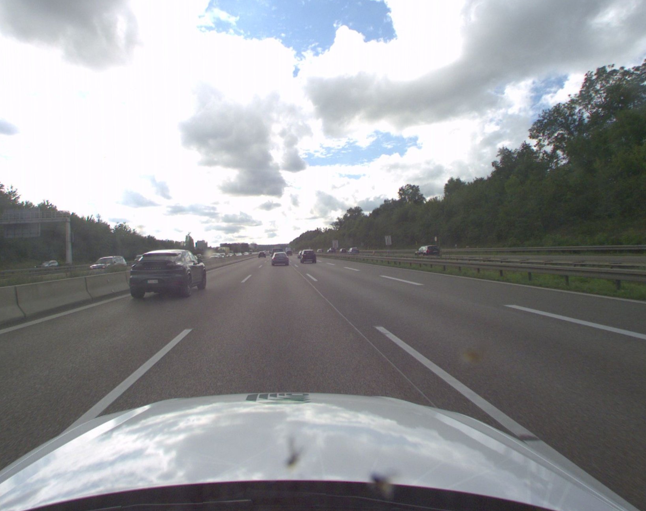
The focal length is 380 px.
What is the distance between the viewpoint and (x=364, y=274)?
22.1 meters

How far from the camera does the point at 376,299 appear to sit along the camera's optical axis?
11339 millimetres

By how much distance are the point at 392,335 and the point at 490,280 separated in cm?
1129

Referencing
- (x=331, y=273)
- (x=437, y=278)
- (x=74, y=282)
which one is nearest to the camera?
(x=74, y=282)

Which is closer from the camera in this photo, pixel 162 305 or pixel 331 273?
pixel 162 305

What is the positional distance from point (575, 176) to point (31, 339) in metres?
44.5

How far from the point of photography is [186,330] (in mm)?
7171

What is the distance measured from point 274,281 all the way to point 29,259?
7588 centimetres

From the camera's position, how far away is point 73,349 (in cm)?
576

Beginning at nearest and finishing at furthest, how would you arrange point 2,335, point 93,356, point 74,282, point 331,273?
point 93,356 < point 2,335 < point 74,282 < point 331,273

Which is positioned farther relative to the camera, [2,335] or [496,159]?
[496,159]

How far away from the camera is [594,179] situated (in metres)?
40.1

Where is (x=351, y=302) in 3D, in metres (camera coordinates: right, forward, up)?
(0.71, 10.72, -1.28)

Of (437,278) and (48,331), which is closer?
(48,331)

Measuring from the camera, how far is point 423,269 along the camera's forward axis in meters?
25.3

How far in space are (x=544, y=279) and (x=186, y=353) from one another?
46.8 feet

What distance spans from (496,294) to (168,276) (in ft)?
31.7

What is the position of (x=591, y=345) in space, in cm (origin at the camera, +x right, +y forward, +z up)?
(379, 612, -128)

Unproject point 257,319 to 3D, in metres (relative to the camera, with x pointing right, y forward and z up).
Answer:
(-1.47, 8.33, -1.38)

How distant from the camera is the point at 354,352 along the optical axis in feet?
18.8

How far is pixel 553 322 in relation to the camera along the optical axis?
7.96 meters

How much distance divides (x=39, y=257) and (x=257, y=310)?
8355cm

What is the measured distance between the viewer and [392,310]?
950cm
